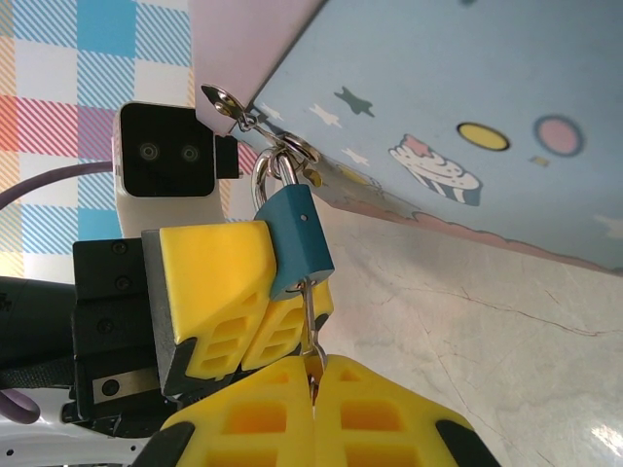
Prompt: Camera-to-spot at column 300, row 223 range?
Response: 10.0 centimetres

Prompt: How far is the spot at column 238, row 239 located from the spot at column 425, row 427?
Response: 6.5 centimetres

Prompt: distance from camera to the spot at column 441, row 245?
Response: 20.2 centimetres

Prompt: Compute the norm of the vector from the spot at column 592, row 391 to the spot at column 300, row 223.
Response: 10.9 centimetres

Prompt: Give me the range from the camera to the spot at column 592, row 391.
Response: 12.1 centimetres

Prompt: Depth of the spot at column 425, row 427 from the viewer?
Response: 6.1 centimetres

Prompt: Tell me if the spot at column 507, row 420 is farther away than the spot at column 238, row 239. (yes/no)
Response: Yes

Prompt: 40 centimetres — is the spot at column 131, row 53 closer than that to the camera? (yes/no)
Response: No

